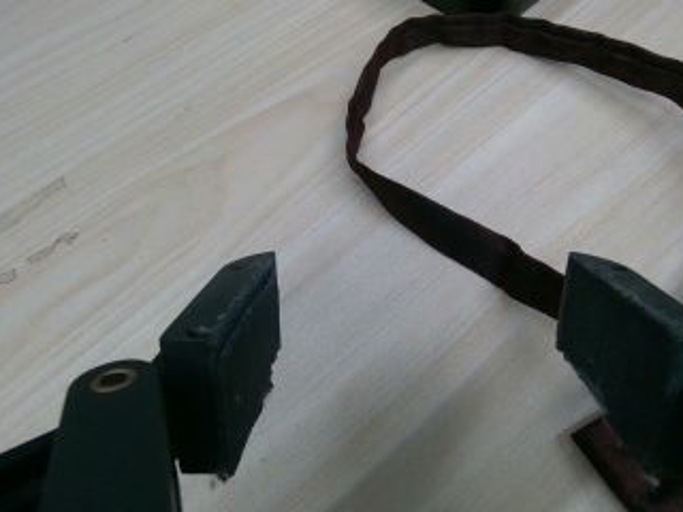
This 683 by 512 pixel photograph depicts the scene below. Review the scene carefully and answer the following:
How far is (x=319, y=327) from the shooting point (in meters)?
0.144

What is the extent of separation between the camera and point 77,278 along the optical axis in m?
0.165

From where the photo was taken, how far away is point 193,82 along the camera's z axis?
20.0 cm

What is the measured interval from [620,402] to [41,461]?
89mm

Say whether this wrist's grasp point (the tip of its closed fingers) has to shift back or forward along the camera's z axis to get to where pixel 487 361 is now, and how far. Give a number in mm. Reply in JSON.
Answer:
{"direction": "forward", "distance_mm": 20}

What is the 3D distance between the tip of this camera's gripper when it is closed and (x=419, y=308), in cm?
3.2

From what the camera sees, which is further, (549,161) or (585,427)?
(549,161)

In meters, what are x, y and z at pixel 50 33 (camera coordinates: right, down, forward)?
(-0.136, -0.105, 0.228)

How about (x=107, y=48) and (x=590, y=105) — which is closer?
(x=590, y=105)

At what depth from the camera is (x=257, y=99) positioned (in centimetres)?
19.0

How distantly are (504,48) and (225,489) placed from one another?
0.188 meters

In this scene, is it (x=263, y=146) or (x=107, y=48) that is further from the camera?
(x=107, y=48)

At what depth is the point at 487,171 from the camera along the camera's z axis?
0.160 meters

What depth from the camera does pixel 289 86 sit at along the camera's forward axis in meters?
0.191

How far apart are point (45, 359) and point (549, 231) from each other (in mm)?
166

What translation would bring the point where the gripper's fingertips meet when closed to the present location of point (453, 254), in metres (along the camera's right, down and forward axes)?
(0.017, -0.008, 0.035)

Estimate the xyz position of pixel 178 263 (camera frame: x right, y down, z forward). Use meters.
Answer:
(-0.055, 0.003, 0.162)

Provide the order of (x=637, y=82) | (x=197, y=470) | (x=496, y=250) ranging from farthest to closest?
(x=637, y=82)
(x=496, y=250)
(x=197, y=470)

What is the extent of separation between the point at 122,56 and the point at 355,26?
4.11 inches

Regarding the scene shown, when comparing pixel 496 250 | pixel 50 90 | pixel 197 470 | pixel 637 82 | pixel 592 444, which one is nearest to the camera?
pixel 197 470

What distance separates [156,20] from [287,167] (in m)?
0.113

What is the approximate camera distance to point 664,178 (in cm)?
14.9

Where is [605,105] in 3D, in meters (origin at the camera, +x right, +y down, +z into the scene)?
(0.099, -0.057, 0.166)

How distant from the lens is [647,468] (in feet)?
0.227

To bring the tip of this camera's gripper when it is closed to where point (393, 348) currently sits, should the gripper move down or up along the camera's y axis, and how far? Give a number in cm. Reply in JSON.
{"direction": "down", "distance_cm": 2.0}

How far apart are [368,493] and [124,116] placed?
0.170 metres

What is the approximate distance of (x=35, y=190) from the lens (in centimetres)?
18.5
